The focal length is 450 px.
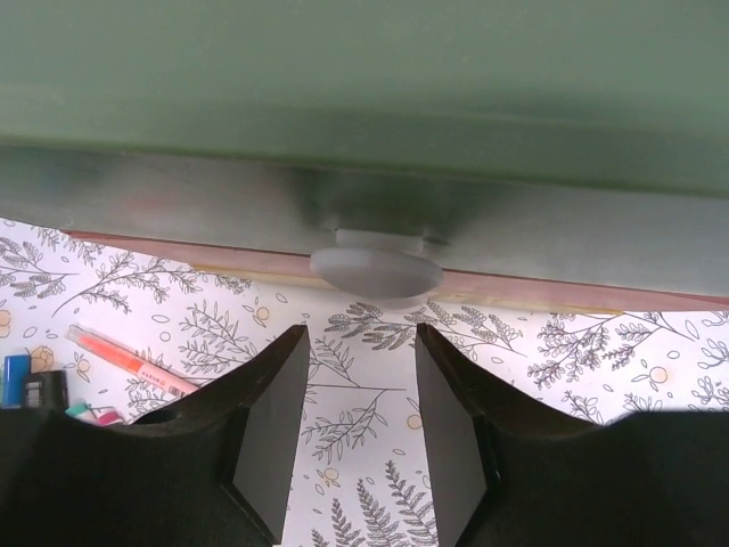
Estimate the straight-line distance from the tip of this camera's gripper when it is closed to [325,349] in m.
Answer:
0.115

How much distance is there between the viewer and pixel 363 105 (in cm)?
6.1

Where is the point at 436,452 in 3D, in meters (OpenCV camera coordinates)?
(0.018, 0.044, 0.113)

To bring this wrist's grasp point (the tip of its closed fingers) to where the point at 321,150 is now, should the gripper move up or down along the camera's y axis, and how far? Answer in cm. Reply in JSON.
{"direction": "up", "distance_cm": 3.7}

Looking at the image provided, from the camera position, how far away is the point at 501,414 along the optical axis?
0.076 meters

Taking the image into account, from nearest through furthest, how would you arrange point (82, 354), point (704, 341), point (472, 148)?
point (472, 148) → point (704, 341) → point (82, 354)

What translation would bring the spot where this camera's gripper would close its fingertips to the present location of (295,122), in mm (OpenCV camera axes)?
(-8, -41, -86)

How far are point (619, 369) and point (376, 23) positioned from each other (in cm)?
24.5

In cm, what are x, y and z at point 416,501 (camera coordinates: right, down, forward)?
(2.8, 12.4, 24.7)

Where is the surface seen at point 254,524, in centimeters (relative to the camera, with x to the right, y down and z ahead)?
(-2.0, 4.5, 8.2)

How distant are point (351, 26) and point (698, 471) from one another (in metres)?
0.063

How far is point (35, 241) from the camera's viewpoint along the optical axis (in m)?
0.284

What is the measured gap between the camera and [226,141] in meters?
0.064

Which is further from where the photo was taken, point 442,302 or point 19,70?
point 442,302

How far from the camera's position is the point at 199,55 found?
0.214 feet

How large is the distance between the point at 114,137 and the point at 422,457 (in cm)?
22.9

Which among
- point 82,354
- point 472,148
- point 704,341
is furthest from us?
point 82,354

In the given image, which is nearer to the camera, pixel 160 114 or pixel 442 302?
pixel 160 114

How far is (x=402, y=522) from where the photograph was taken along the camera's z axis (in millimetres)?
246

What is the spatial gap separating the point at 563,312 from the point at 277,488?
197 mm

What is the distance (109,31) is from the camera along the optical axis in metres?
0.068

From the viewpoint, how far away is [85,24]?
69 millimetres

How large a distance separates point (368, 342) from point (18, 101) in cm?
20.7

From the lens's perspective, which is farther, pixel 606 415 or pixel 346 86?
pixel 606 415

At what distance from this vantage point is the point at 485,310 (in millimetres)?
253

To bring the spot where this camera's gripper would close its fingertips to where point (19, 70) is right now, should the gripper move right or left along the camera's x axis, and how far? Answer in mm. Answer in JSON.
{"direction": "left", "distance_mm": 53}

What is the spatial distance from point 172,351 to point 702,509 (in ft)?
0.910
